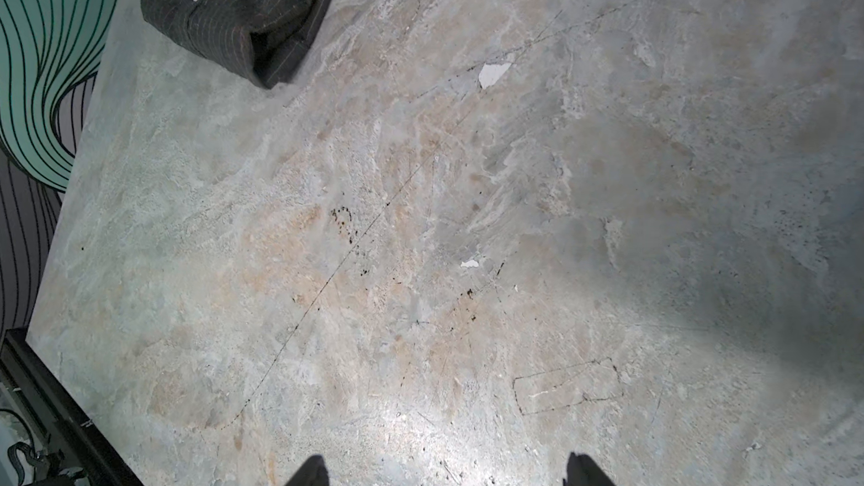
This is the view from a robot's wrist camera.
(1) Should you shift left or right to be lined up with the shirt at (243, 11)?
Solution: Left
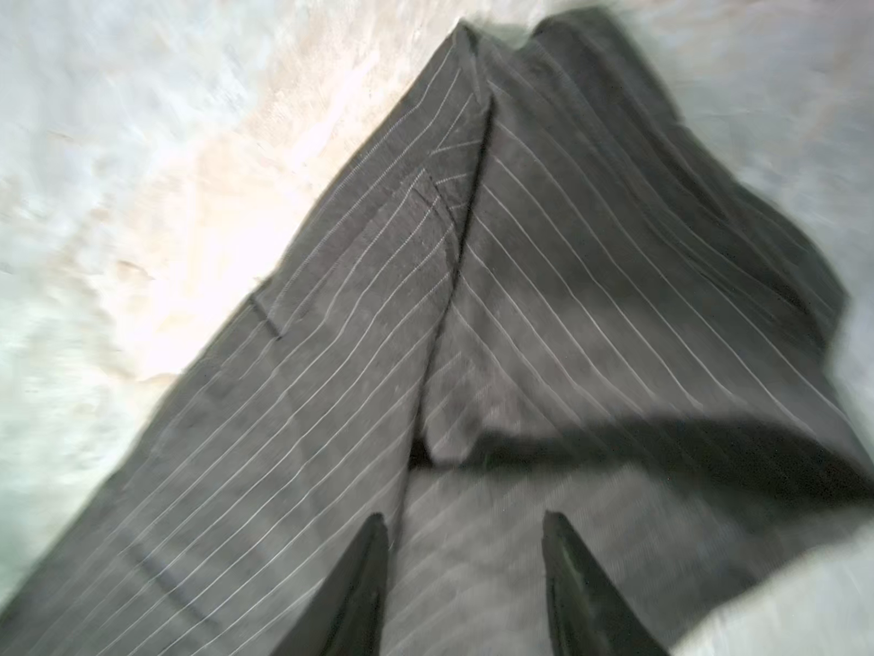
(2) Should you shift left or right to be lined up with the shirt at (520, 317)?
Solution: Right
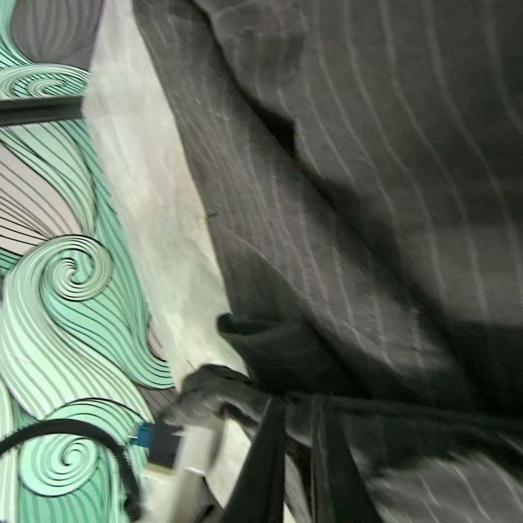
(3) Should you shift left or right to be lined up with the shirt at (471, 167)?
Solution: Right
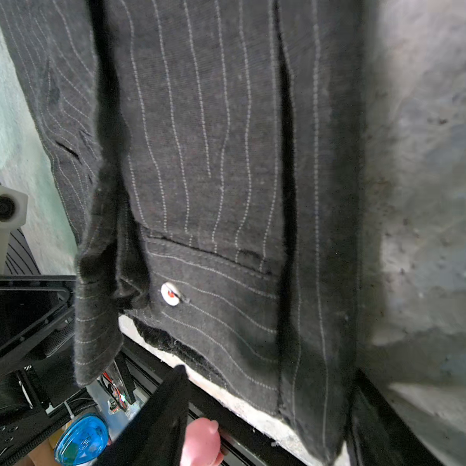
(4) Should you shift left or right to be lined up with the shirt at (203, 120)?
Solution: Left
